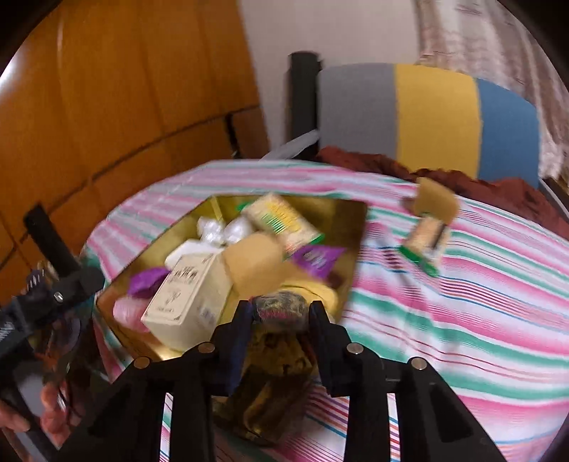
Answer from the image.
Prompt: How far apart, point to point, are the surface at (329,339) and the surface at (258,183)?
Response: 45.7 cm

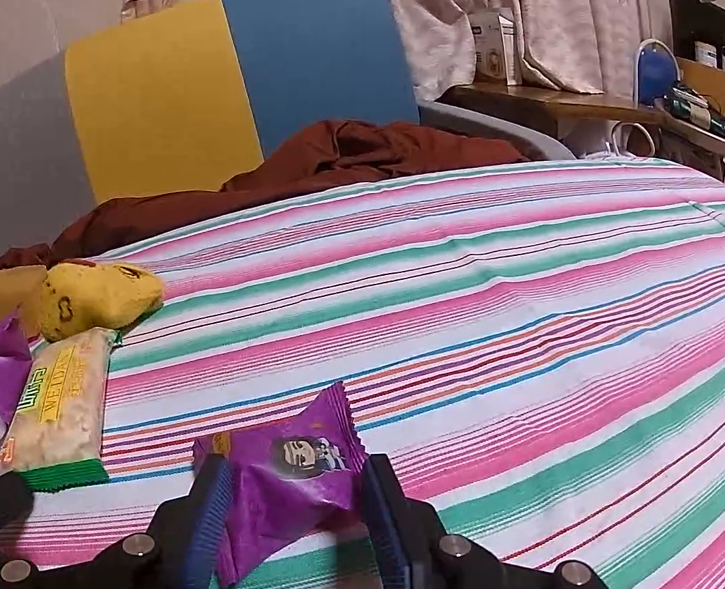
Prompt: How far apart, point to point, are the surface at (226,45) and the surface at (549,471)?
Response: 93.1 cm

